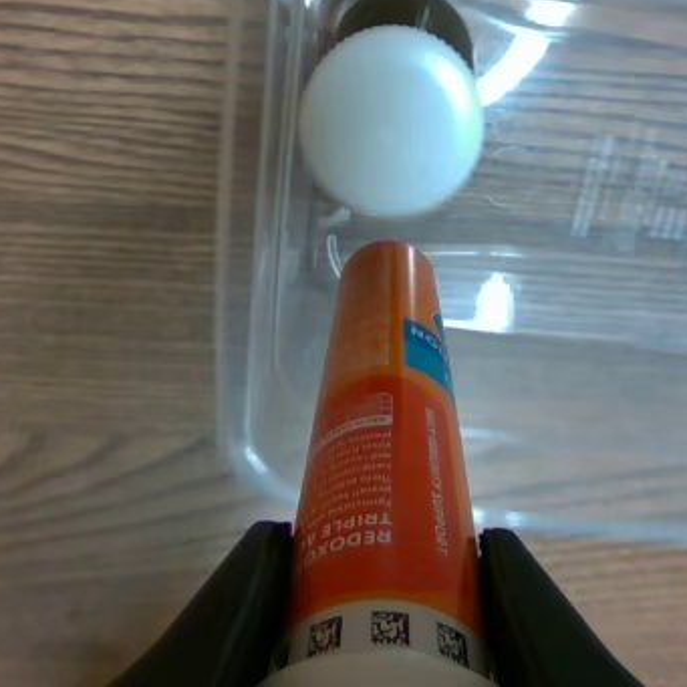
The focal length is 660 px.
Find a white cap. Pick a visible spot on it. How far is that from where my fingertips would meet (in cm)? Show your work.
Where the fingertips would meet: at (373, 557), depth ~ 9.5 cm
White cap: at (391, 111), depth ~ 10.0 cm
Forward = object depth - fingertip depth = 10.0 - 9.5 = 0.5 cm
Right of the fingertips ~ 0.3 cm
Down from the fingertips ~ -6.7 cm
Distance = sqrt(forward**2 + right**2 + down**2) = sqrt(0.5**2 + 0.3**2 + (-6.7)**2) = 6.7 cm
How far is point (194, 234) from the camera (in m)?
0.223
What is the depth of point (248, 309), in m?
0.234
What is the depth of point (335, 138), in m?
0.102
